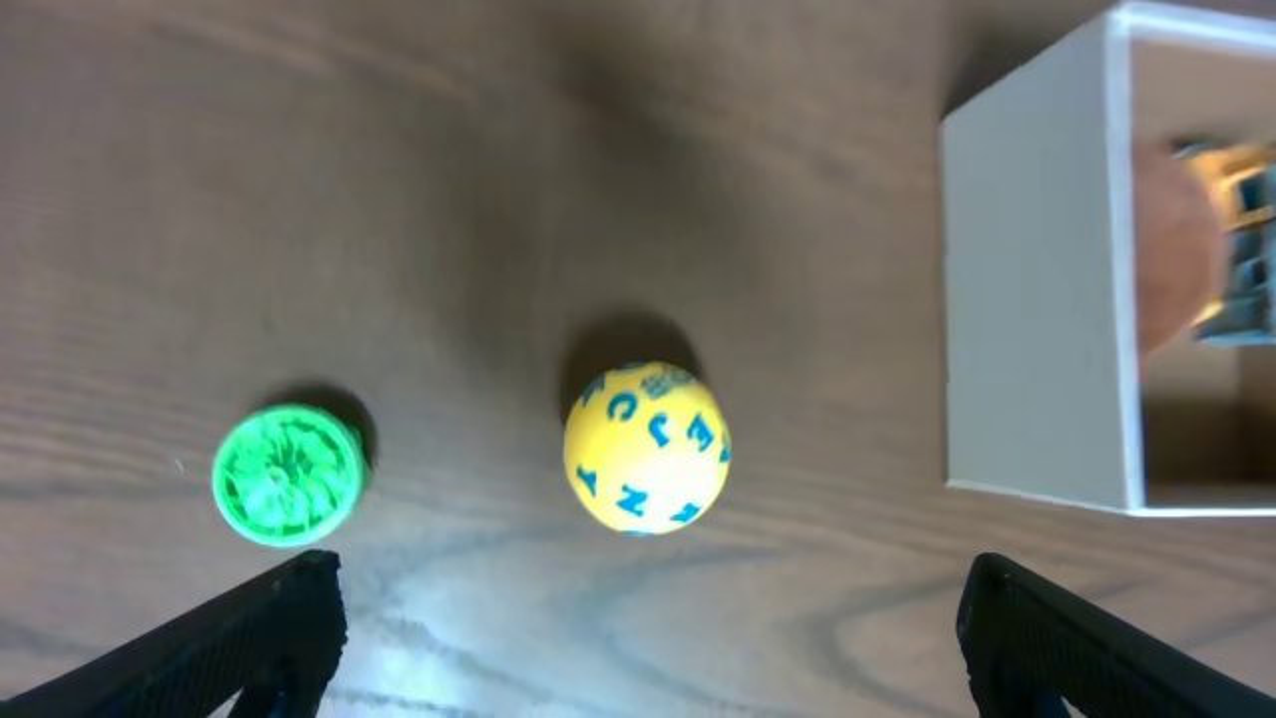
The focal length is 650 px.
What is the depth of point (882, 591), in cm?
30.9
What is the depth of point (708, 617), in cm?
29.2
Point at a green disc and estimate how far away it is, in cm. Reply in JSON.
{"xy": [290, 467], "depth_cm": 24.1}
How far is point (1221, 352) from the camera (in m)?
0.348
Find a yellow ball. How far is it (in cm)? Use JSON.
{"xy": [648, 437], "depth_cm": 22.9}
